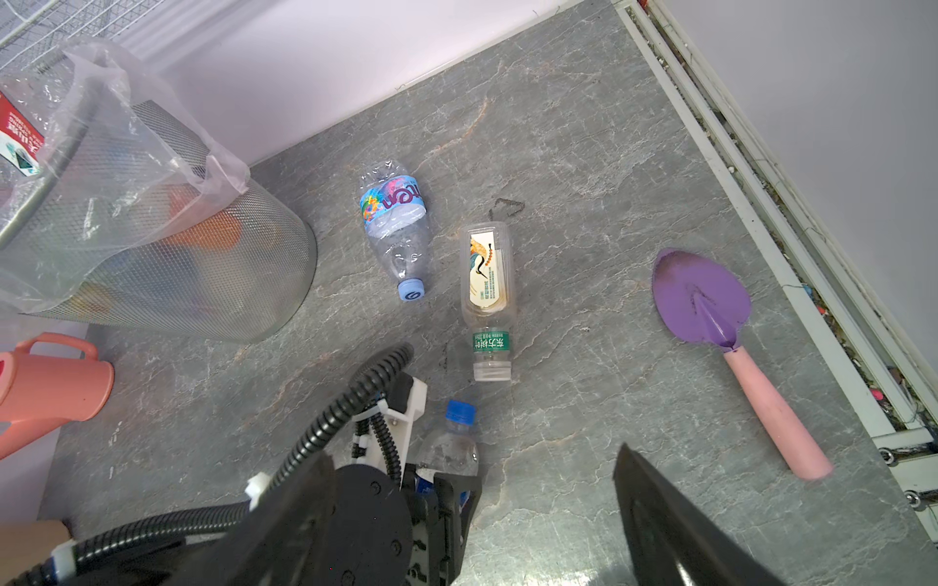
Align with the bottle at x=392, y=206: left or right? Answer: left
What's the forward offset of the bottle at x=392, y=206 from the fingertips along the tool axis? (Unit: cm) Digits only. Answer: 37.0
